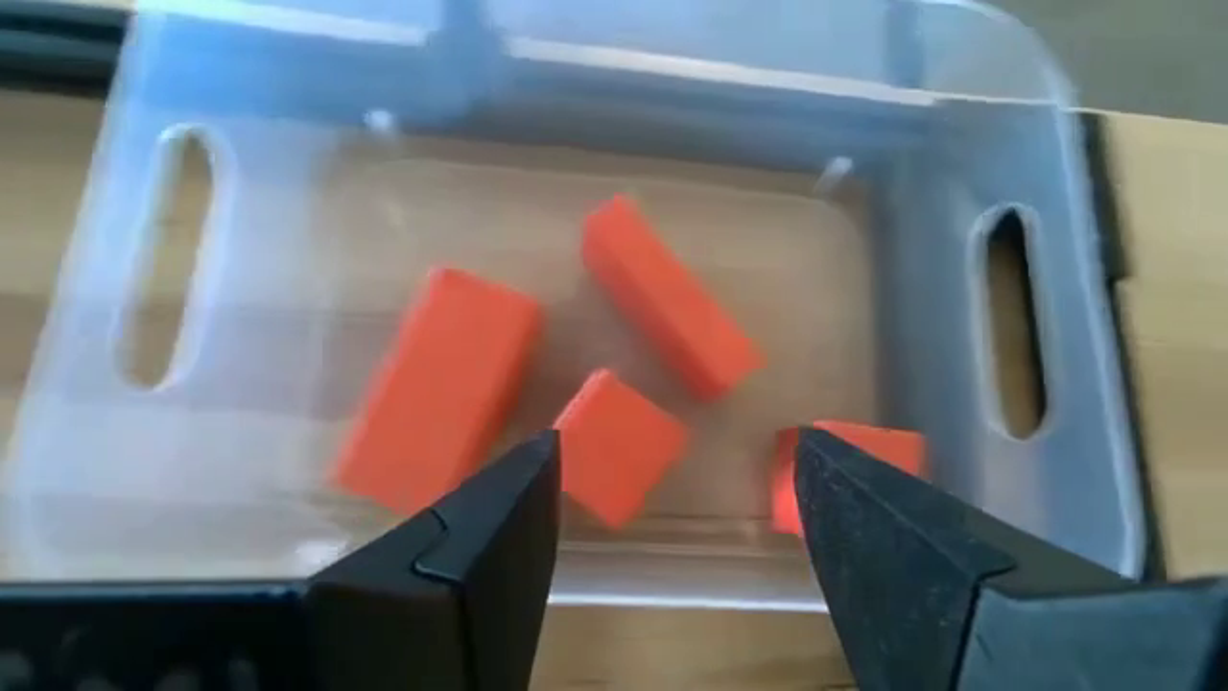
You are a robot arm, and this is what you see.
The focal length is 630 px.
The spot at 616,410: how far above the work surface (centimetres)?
3.4 cm
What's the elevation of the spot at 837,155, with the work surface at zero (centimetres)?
1.9 cm
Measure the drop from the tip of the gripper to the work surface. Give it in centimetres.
8.6 cm
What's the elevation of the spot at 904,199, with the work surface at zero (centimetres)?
2.0 cm
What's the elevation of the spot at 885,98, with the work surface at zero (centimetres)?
4.6 cm
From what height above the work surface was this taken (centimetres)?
19.4 cm
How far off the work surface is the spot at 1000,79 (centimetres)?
7.1 cm
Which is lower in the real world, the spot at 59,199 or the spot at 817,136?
The spot at 59,199
